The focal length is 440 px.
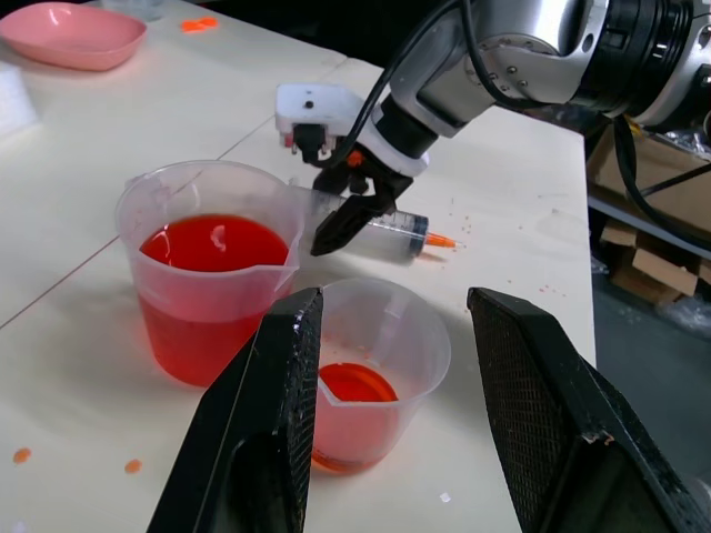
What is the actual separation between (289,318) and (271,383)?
0.051ft

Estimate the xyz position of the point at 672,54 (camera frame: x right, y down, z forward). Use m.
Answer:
(0.156, -0.105, 0.214)

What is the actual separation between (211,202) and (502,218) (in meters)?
0.316

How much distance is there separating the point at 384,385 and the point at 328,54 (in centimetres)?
62.8

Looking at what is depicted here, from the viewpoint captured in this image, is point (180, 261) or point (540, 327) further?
point (180, 261)

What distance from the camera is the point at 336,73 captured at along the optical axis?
675 mm

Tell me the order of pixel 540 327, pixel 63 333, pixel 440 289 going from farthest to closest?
pixel 440 289, pixel 63 333, pixel 540 327

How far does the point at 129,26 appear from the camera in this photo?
0.571m

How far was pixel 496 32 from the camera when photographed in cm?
22.1

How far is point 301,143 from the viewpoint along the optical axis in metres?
0.281

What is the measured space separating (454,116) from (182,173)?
0.549ft

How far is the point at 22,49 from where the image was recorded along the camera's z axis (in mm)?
486

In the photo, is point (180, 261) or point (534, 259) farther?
point (534, 259)

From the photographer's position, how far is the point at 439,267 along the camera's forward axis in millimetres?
392

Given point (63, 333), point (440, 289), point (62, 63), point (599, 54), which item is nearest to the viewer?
point (599, 54)

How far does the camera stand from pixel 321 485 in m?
0.246

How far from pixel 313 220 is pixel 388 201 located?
2.63 inches

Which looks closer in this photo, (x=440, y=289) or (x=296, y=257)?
(x=296, y=257)

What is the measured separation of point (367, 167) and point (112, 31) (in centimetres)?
48.9

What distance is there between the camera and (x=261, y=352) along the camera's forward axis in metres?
0.070

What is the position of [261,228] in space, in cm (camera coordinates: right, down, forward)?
(-5.8, -2.4, 26.7)

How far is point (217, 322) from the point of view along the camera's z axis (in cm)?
22.3

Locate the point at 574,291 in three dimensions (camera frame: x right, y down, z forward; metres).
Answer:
(0.205, 0.023, 0.409)
